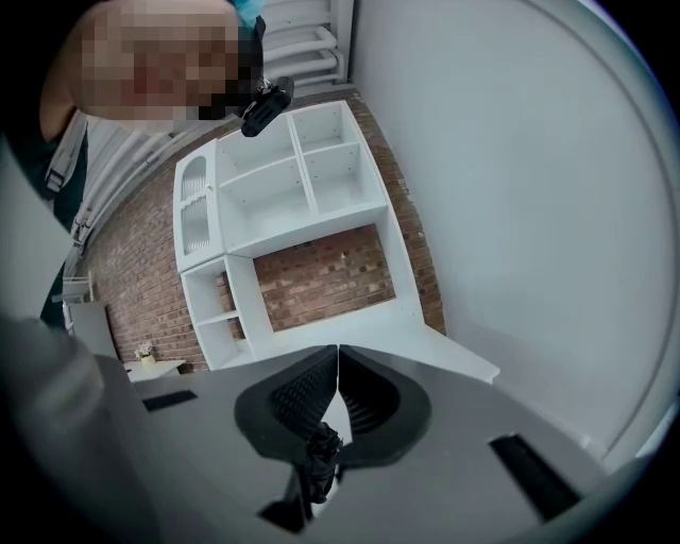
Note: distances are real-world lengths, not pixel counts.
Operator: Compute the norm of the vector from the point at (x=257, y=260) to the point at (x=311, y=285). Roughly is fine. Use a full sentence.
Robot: A straight line from the point at (x=257, y=260) to the point at (x=311, y=285) would be 35 centimeters long.
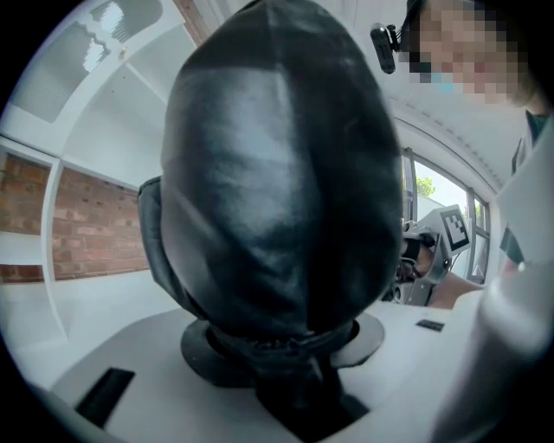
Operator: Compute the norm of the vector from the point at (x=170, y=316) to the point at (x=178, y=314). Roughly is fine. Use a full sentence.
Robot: A straight line from the point at (x=170, y=316) to the point at (x=178, y=314) would be 4 centimeters long.
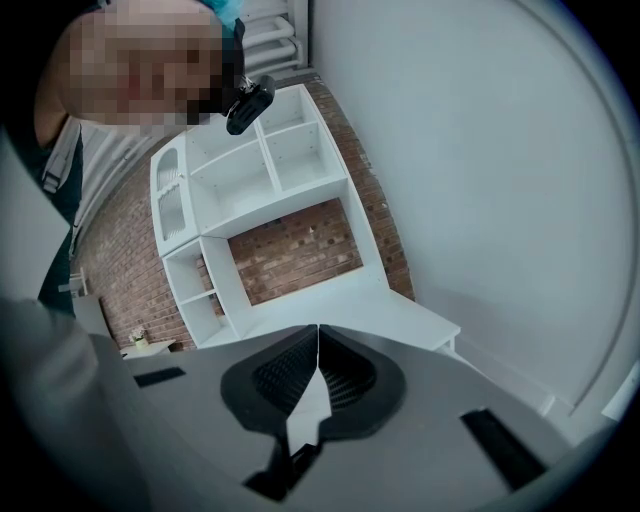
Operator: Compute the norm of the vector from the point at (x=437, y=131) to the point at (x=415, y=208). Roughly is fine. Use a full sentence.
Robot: A straight line from the point at (x=437, y=131) to the point at (x=415, y=208) would be 37 centimeters long.
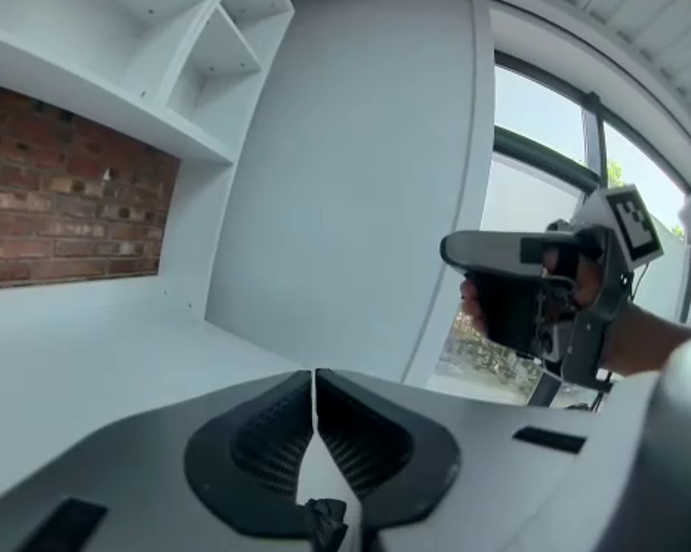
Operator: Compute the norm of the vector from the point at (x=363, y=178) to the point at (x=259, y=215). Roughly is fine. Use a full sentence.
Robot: A straight line from the point at (x=363, y=178) to the point at (x=259, y=215) would be 46 centimeters long.
